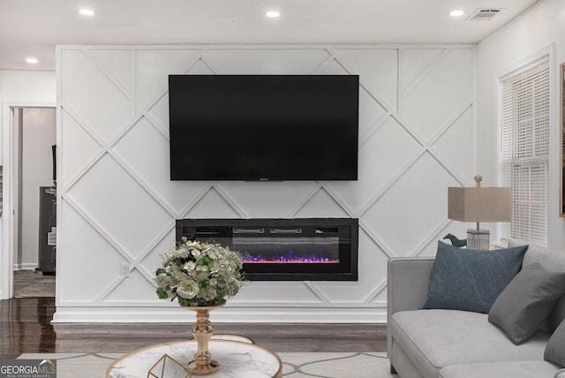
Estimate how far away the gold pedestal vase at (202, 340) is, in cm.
244.7
